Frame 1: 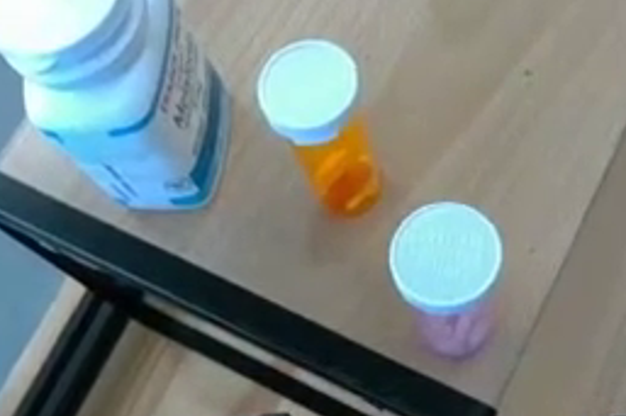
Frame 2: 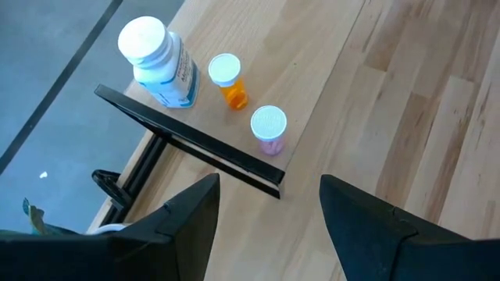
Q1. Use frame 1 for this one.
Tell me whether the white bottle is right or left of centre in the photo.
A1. Left

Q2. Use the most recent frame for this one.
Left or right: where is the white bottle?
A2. Left

